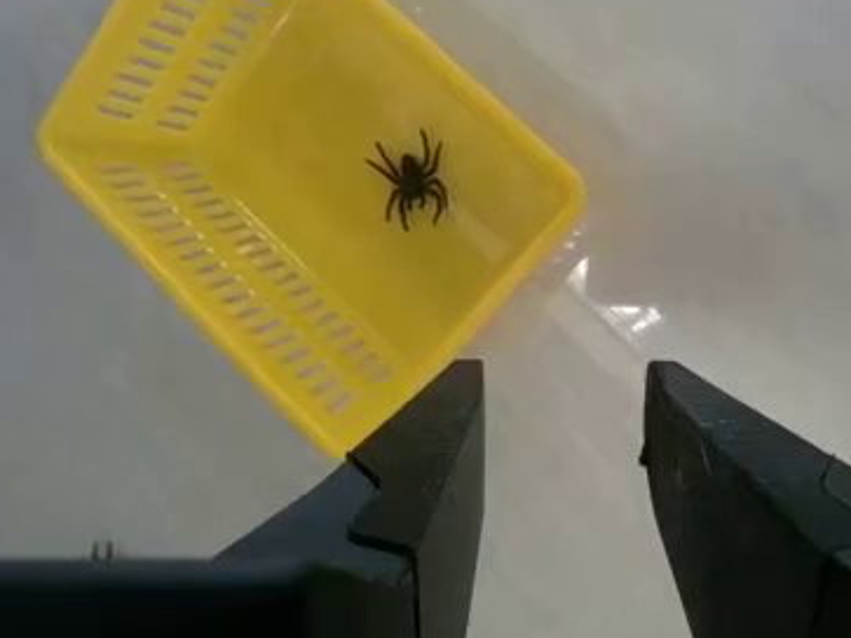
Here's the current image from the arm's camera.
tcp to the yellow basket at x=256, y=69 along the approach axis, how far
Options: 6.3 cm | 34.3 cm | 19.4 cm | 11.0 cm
19.4 cm
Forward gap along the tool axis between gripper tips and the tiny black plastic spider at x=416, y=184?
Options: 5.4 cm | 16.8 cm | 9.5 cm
16.8 cm
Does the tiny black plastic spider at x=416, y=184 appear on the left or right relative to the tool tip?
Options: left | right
left
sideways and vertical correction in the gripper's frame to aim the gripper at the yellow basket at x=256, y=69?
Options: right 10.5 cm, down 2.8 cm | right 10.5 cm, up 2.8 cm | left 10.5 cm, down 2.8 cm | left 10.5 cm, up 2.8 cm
left 10.5 cm, up 2.8 cm
